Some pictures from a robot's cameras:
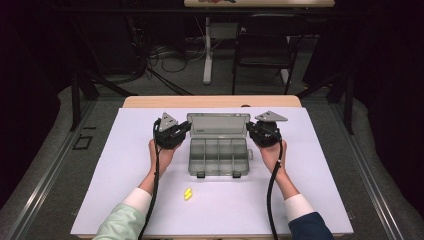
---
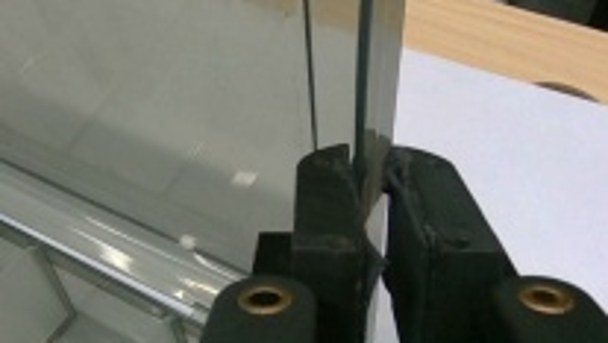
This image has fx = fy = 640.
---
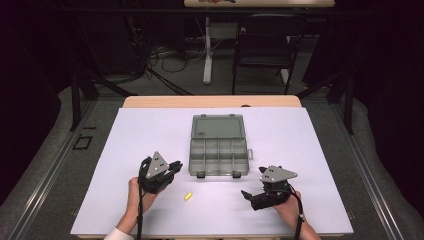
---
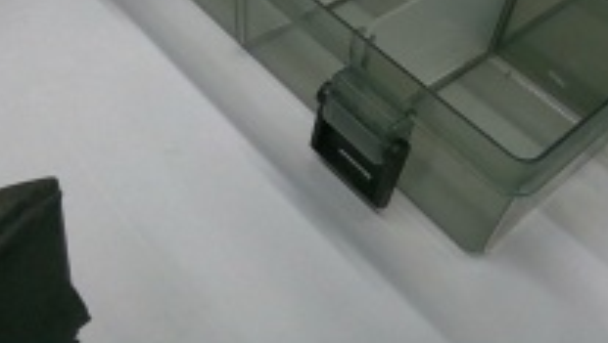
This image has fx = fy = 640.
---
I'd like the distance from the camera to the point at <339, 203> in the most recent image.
approx. 16.8 cm
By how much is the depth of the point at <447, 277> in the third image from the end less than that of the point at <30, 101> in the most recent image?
10.8 cm
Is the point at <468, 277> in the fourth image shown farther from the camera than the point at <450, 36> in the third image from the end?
no
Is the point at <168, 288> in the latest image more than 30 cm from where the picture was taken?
no
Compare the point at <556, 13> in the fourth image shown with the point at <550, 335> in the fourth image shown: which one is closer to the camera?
the point at <550, 335> in the fourth image shown
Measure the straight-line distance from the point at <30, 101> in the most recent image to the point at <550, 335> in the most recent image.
approx. 15.2 cm
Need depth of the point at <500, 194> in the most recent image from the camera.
approx. 13.7 cm
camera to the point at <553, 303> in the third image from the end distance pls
approx. 6.8 cm
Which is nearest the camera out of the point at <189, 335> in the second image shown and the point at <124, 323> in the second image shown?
the point at <189, 335> in the second image shown
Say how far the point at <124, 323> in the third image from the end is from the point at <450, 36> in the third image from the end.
approx. 24.7 cm
